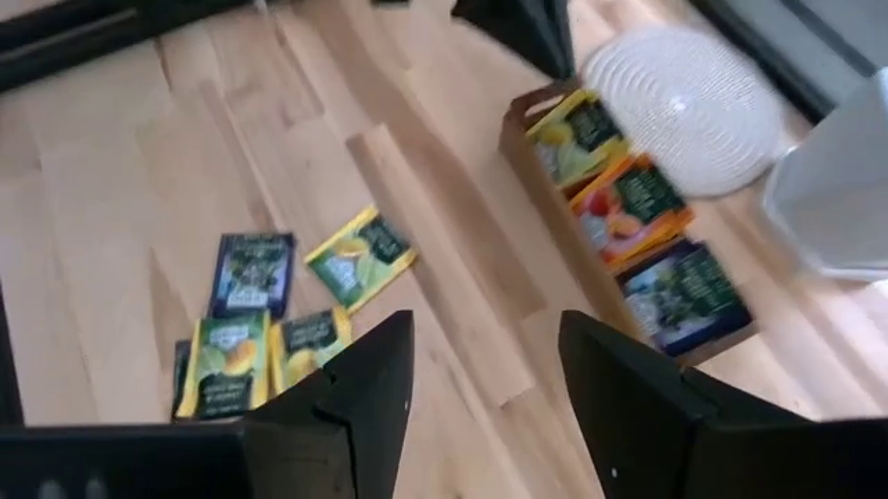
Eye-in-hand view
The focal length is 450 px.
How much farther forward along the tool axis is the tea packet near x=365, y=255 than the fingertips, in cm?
26.3 cm.

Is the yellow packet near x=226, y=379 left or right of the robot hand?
Left.

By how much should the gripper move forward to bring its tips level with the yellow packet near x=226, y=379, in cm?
18.9 cm.

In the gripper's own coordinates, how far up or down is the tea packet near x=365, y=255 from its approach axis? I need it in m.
0.084 m down.

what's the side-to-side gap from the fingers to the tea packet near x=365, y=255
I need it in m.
0.084 m to the left.

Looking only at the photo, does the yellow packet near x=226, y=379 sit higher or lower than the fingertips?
Lower.

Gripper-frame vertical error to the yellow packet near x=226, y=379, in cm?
15.6 cm down.

